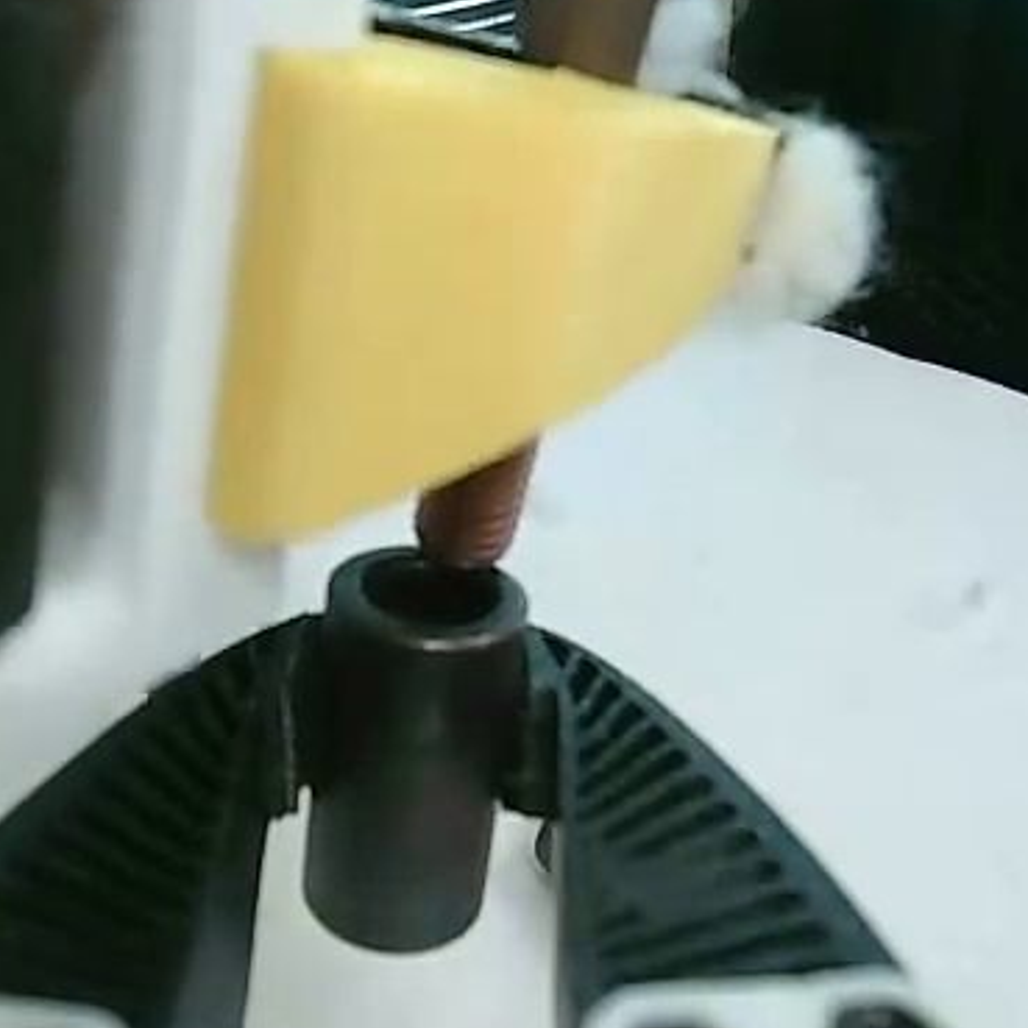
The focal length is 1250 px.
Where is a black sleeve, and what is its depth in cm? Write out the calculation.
Position in the image: (413, 739)
Edge pixels: (365, 949), (438, 560)
Span in pixels = √((438 − 365)² + (949 − 560)²) = 396 px
Real span ≈ 4.0 cm
Depth = focal length × real span / span in pixels = 1250 × 4.0 / 396 = 12.6 cm
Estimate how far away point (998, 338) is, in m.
0.774
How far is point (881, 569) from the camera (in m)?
0.346
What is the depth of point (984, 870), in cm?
25.6
